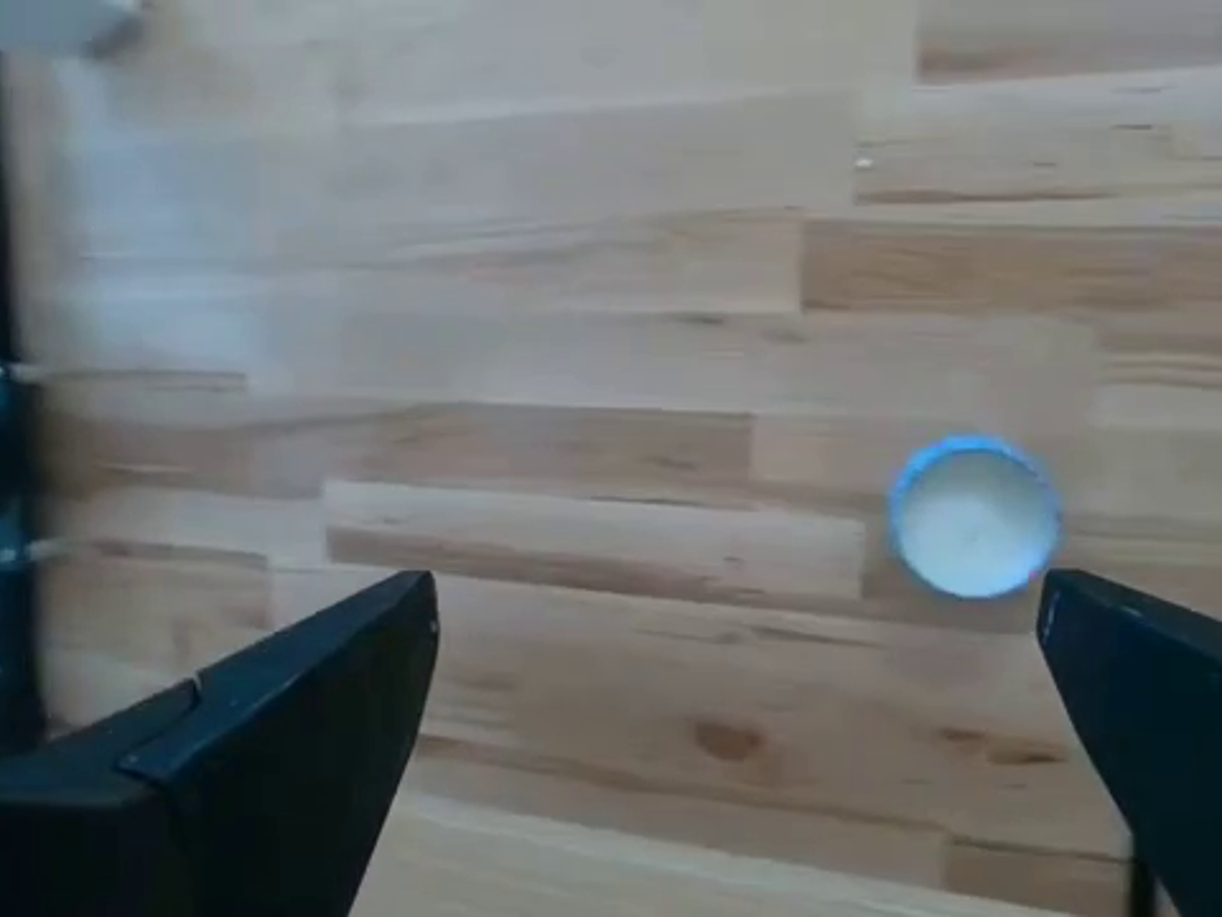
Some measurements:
From where the picture was taken, the small blue-and-white candle cup seen at (976,520) is about 31.8 centimeters away.
Measured across, the small blue-and-white candle cup seen at (976,520) comes to 6.2 centimeters.
